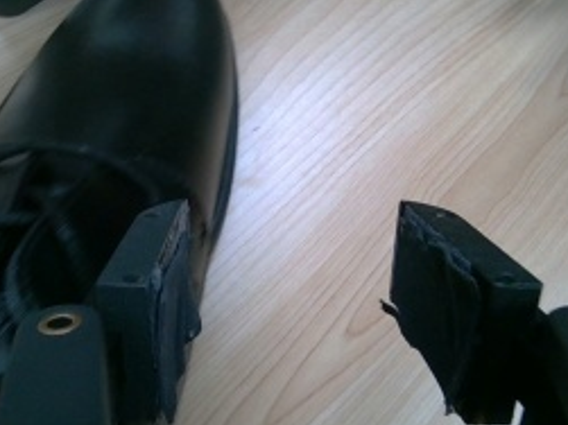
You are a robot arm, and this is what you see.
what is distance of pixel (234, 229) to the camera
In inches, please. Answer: Approximately 8 inches.
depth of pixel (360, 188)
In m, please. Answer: Approximately 0.23 meters.
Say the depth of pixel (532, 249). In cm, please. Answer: Approximately 24 centimeters.
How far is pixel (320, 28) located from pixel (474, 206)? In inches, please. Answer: Approximately 5 inches.
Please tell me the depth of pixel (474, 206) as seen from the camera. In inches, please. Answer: Approximately 10 inches.
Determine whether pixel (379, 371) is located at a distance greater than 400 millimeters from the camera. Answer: No.
